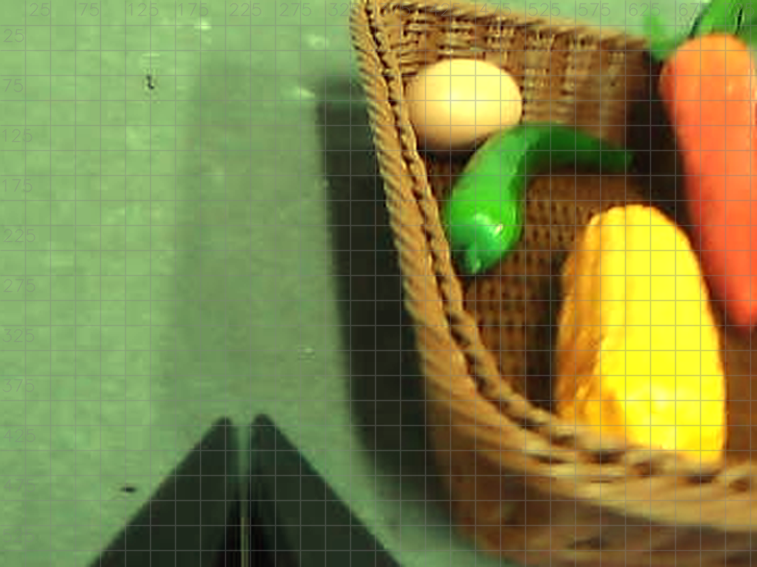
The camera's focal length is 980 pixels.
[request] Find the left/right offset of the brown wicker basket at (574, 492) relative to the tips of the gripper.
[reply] Right 72 millimeters
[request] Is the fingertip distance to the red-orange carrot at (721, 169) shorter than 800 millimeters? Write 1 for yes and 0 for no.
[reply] 1
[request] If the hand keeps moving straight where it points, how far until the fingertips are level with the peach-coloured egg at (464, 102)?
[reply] 316 millimeters
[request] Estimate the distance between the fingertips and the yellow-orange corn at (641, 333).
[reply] 191 millimeters
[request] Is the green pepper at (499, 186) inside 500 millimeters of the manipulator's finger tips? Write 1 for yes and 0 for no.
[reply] 1
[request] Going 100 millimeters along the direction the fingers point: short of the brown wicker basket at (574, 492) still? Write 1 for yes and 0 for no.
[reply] 0
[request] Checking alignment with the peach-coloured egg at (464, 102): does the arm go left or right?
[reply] Right
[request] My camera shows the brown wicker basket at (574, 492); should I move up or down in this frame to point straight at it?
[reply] Down
